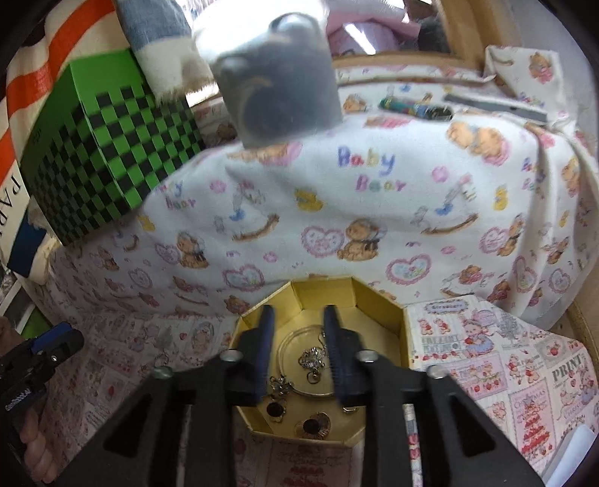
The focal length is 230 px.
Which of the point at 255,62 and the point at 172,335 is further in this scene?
the point at 172,335

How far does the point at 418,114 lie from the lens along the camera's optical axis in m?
0.12

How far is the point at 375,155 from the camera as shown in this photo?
11.1 centimetres

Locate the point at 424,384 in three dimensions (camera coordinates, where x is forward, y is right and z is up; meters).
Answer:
(0.059, 0.042, -0.047)

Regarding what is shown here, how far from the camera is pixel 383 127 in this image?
0.12 m

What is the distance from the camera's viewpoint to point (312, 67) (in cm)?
11.0

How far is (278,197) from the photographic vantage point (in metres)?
0.14

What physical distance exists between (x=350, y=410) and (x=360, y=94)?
0.841ft

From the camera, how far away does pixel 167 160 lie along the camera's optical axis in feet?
0.55

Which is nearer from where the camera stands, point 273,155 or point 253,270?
point 273,155

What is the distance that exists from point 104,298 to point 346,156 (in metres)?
0.38

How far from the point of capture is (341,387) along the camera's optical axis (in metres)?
0.06

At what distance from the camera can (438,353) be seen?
0.14 m

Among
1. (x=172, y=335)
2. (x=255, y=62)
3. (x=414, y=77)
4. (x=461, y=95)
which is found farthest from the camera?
(x=172, y=335)

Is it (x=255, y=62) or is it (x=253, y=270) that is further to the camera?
(x=253, y=270)

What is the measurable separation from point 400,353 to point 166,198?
203 mm

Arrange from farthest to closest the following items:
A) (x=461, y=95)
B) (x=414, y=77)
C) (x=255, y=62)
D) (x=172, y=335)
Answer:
1. (x=172, y=335)
2. (x=414, y=77)
3. (x=461, y=95)
4. (x=255, y=62)

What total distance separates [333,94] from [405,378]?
0.521 feet

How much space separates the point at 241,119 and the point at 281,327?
16.8 cm

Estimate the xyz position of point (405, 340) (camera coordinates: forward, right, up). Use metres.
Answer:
(0.126, 0.067, -0.060)

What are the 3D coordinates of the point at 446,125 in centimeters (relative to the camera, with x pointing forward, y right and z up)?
(10.0, 8.4, 6.9)

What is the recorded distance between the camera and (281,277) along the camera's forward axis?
181 mm

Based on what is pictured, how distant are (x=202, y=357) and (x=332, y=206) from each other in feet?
0.59
